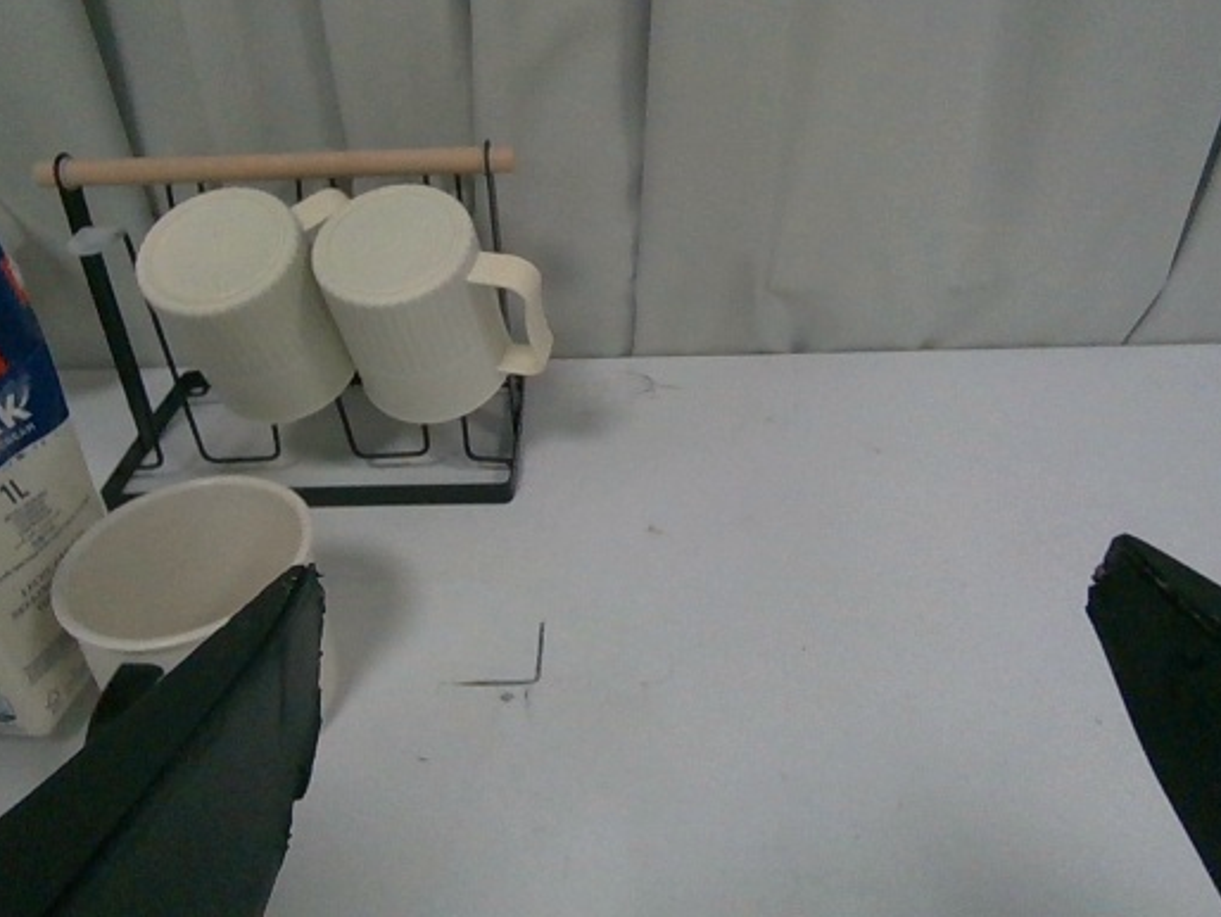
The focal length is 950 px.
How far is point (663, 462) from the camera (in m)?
0.553
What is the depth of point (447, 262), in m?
0.418
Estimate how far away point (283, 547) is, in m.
0.404
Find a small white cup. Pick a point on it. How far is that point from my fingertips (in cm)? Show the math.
Where the fingertips would meet: pixel (666, 570), depth ≈ 10.0 cm
Small white cup: pixel (167, 566), depth ≈ 40.8 cm
Forward = object depth − fingertip depth = 40.8 − 10.0 = 30.8 cm
Right of the fingertips ≈ -19.2 cm
Down from the fingertips ≈ 6.8 cm
Straight-line distance = √(forward² + right² + down²) = √(30.8² + (-19.2)² + 6.8²) = 36.9 cm
